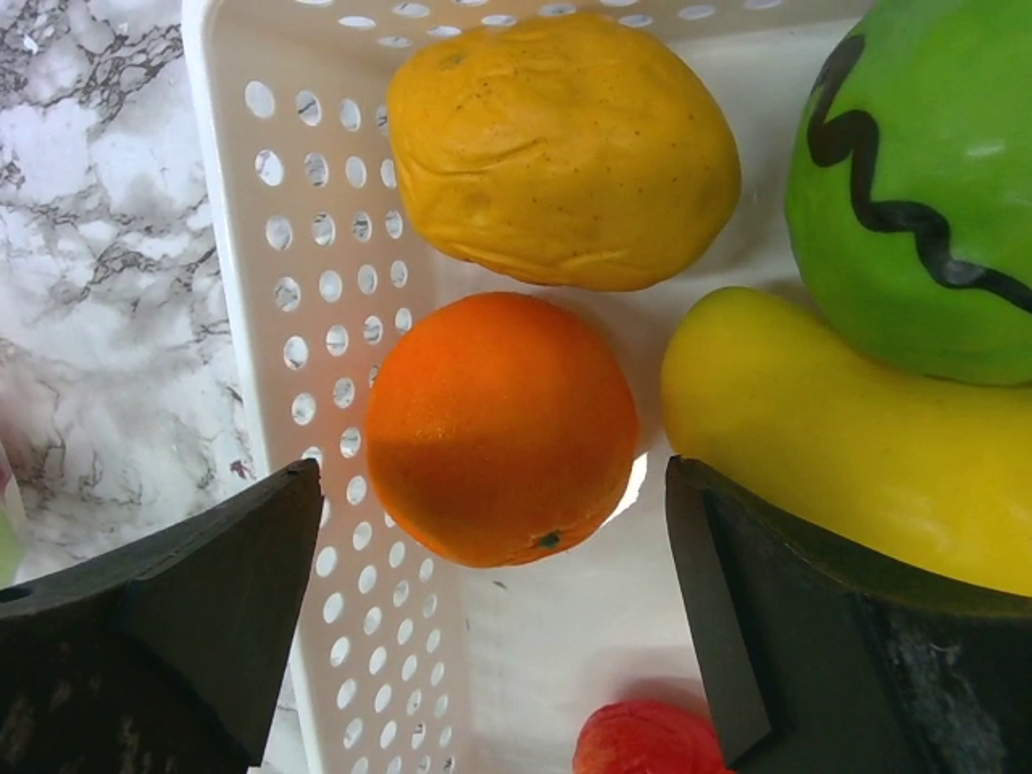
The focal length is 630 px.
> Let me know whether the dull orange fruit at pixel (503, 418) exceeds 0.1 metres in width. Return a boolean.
false
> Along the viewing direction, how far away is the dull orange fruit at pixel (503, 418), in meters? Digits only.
0.144
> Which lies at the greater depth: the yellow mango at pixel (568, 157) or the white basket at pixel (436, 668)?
white basket
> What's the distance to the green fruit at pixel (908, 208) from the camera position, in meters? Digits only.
0.096
